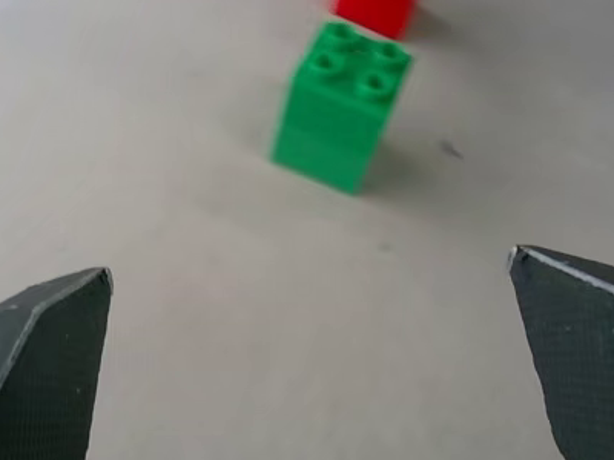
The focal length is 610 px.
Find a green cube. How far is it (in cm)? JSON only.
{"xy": [349, 80], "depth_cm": 17.8}
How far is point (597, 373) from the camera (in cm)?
7.8
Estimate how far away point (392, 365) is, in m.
0.162
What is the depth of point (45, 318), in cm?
7.6
